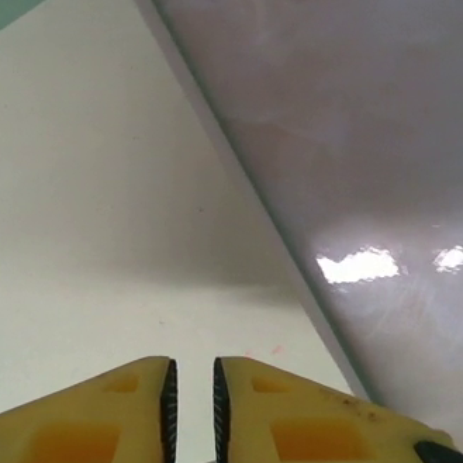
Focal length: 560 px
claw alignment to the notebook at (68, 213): Left 2.6 centimeters, then up 1.5 centimeters
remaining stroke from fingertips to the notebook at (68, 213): 3.2 centimeters
